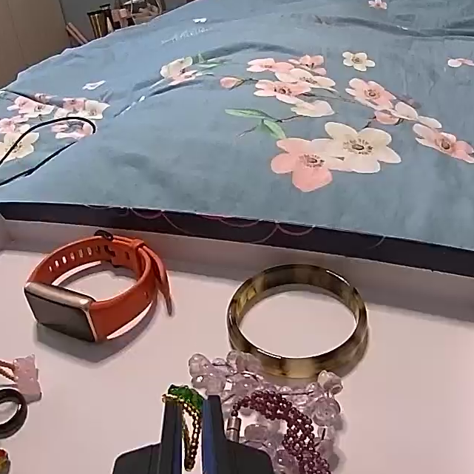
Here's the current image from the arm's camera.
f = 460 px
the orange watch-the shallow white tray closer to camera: The shallow white tray.
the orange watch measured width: 0.068 m.
